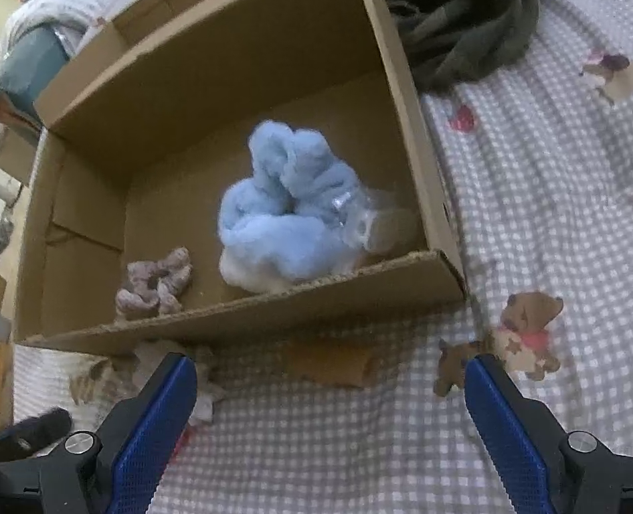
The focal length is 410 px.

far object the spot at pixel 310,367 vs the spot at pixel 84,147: The spot at pixel 84,147
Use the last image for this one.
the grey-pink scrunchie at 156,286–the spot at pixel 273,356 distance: 11.7 cm
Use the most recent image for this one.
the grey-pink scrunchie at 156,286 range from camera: 29.6 cm
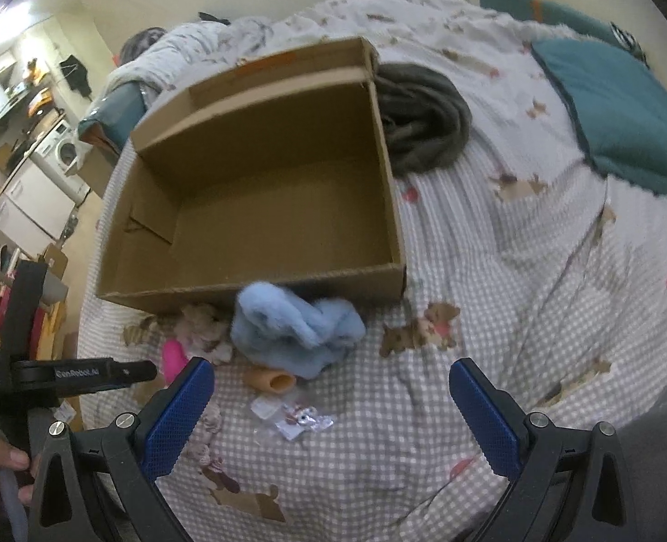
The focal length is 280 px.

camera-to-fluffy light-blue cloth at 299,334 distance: 16.3 cm
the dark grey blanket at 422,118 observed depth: 28.8 cm
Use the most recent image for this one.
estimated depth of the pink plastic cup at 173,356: 21.4 cm
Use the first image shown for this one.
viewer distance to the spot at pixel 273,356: 24.0 cm
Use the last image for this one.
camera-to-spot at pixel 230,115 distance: 23.9 cm
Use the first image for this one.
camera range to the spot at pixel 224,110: 30.4 cm
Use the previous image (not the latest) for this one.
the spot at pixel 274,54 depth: 25.3 cm
